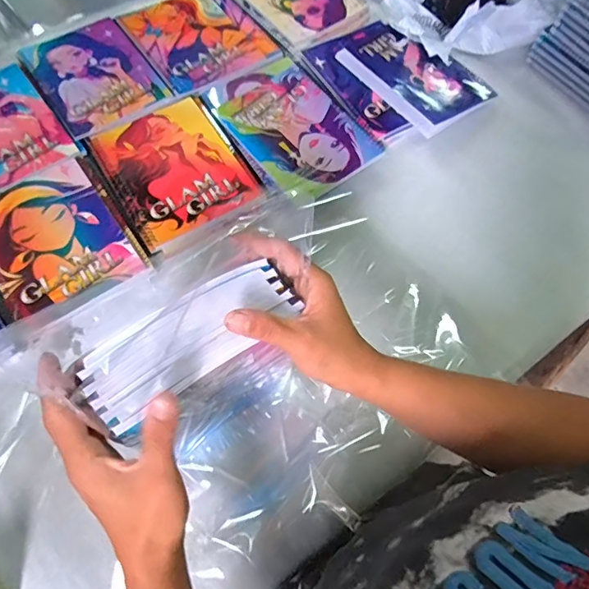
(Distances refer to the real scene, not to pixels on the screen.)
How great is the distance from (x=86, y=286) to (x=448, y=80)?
567mm

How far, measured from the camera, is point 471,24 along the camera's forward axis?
68.2cm

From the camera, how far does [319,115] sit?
0.63m

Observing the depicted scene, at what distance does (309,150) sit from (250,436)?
36.5cm

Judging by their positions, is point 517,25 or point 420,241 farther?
point 517,25

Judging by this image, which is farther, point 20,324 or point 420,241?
point 420,241

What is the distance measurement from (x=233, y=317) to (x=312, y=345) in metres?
0.06

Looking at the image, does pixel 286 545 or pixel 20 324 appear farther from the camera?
pixel 20 324

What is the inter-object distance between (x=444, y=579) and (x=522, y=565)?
4.1cm

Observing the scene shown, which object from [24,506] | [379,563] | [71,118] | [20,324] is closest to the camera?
[379,563]

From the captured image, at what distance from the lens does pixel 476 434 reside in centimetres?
32.8

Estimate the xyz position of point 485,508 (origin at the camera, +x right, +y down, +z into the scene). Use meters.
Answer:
(0.108, 0.121, 0.265)

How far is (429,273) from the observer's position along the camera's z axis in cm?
55.7

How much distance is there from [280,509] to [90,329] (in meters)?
0.28

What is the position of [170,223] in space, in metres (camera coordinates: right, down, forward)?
(-0.150, -0.086, 0.557)

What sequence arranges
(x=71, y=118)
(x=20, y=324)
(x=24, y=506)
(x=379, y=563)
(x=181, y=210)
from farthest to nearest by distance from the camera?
(x=71, y=118)
(x=181, y=210)
(x=20, y=324)
(x=24, y=506)
(x=379, y=563)

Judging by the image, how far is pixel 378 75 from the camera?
651 millimetres

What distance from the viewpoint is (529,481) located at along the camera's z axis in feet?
0.89

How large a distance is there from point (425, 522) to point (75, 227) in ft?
1.59

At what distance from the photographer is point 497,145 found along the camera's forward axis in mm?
645

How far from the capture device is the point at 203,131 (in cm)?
61.7

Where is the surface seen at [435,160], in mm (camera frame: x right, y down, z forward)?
(190, -180, 624)

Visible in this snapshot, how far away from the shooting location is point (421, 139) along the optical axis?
627 millimetres
